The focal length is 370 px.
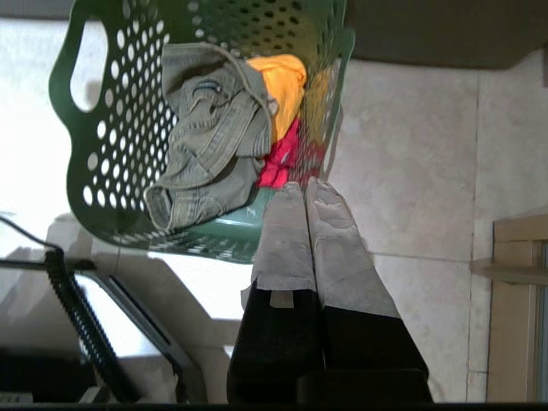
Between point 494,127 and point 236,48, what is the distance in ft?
1.817

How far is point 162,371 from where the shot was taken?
1.478ft

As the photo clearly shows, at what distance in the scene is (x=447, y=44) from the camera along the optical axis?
634 mm

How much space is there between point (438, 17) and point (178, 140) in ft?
1.432

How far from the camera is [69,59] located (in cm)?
37.5

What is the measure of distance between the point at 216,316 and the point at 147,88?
411 millimetres

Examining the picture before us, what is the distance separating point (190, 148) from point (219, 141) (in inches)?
1.86

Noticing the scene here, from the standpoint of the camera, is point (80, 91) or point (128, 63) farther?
point (80, 91)

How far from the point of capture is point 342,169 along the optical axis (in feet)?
2.446

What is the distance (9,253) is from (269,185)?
1.624 feet

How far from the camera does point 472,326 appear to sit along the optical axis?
0.718 m

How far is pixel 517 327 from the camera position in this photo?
643 millimetres

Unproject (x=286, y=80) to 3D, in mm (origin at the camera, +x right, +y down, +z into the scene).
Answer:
(23, -213, 623)

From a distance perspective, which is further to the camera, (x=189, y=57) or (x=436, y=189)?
(x=436, y=189)

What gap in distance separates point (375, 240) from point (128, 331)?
1.594 feet

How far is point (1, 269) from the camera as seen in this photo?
43.9 centimetres

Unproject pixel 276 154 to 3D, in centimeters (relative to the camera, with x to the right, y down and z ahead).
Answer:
(0.6, -8.8, 63.5)

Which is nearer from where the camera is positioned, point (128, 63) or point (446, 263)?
point (128, 63)

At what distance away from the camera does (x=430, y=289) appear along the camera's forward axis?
0.723 m

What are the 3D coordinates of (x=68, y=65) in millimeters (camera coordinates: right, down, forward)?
(-212, -144, 374)

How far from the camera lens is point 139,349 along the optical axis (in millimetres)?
446
